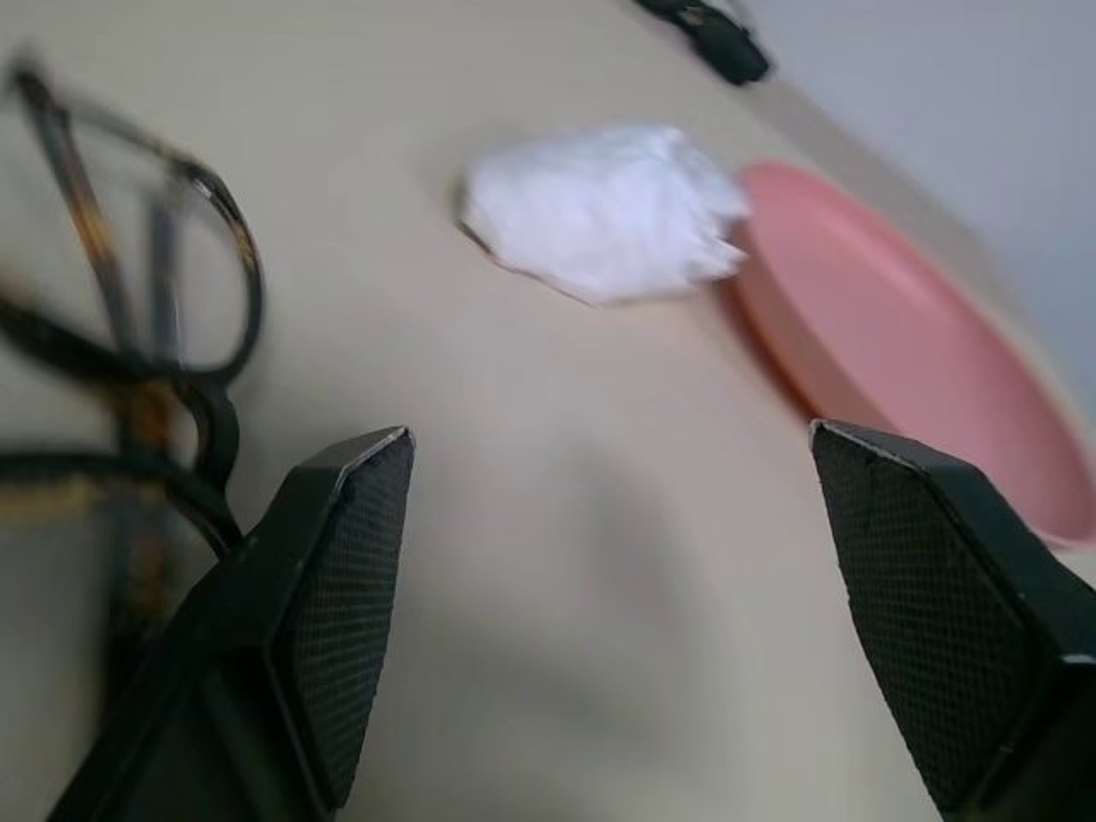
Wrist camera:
Question: Quick check: width of the white cloth at (619, 213)? Tell me briefly.
Answer: 0.051 metres or so.

Question: Estimate how far from the lens the white cloth at (619, 213) is. Tell me briefly.
Answer: Roughly 0.200 metres.

